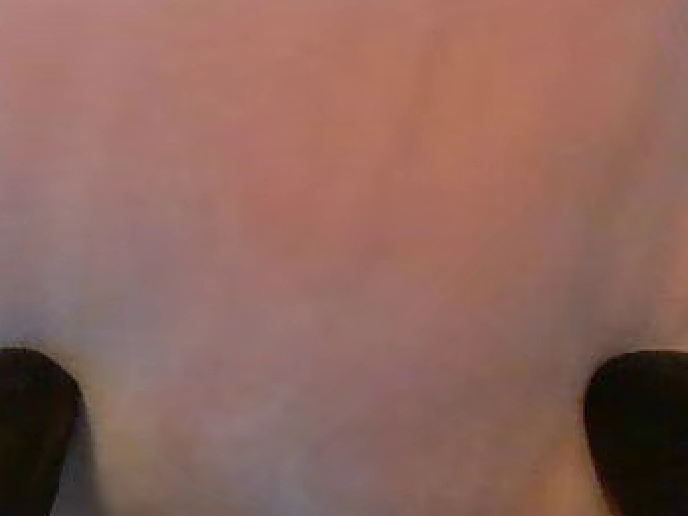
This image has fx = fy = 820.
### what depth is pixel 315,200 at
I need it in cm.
Approximately 8.3 cm

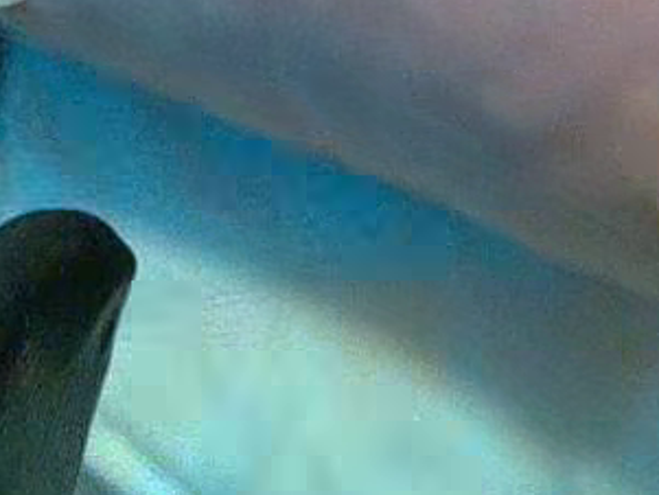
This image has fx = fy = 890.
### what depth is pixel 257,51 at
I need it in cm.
Approximately 12.1 cm

